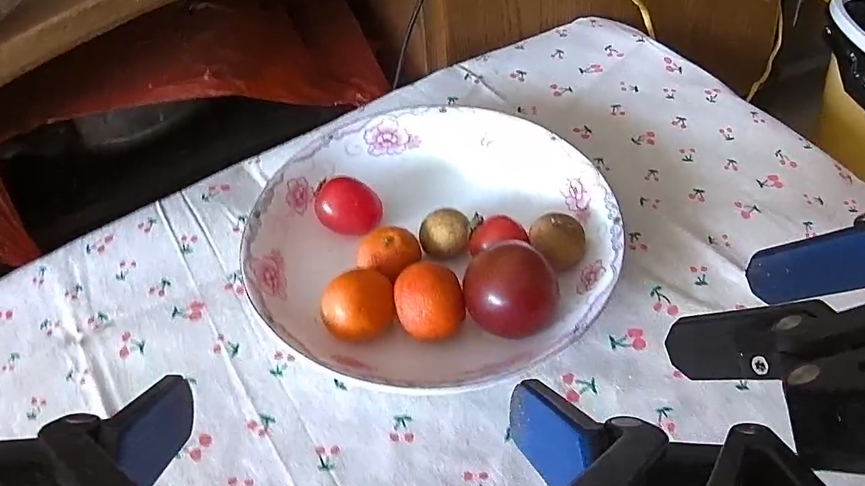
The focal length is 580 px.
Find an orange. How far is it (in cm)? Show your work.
Position in the image: (356, 303)
Edges: (321, 305), (394, 305)
Size in pixels = 394 - 321 = 73 px
True size ≈ 3.0 cm
Depth = focal length × true size / size in pixels = 580 × 3.0 / 73 = 23.8 cm
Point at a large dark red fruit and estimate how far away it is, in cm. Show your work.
Position in the image: (508, 282)
Edges: (483, 252), (537, 332)
Size in pixels = √((537 - 483)² + (332 - 252)²) = 97 px
True size ≈ 3.9 cm
Depth = focal length × true size / size in pixels = 580 × 3.9 / 97 = 23.3 cm
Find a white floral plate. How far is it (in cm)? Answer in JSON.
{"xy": [425, 159], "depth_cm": 32.0}
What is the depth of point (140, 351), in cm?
27.2
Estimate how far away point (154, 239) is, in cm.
31.9
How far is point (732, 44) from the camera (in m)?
0.47
